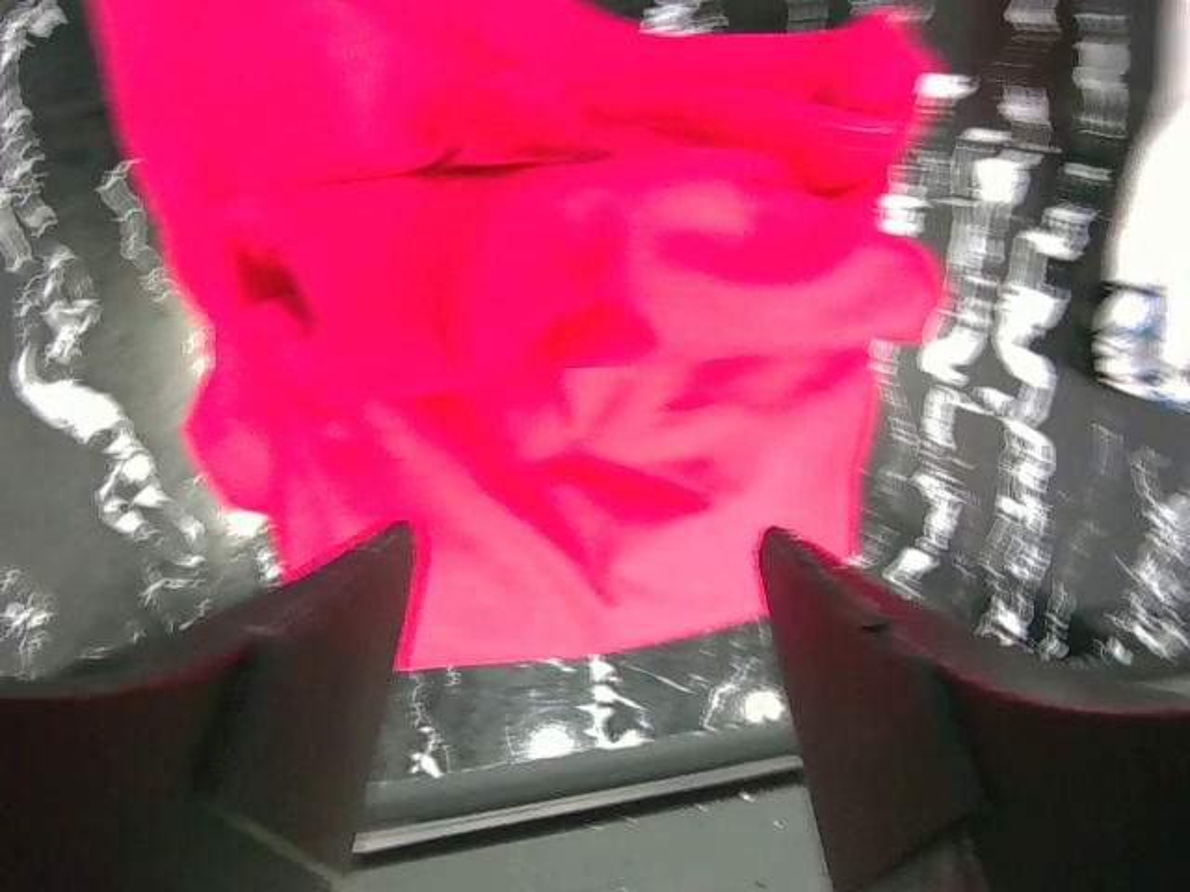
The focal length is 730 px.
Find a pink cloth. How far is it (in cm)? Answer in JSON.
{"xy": [543, 274], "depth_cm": 20.7}
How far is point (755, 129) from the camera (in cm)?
24.8
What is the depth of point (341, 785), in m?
0.11
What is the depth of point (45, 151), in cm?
22.2
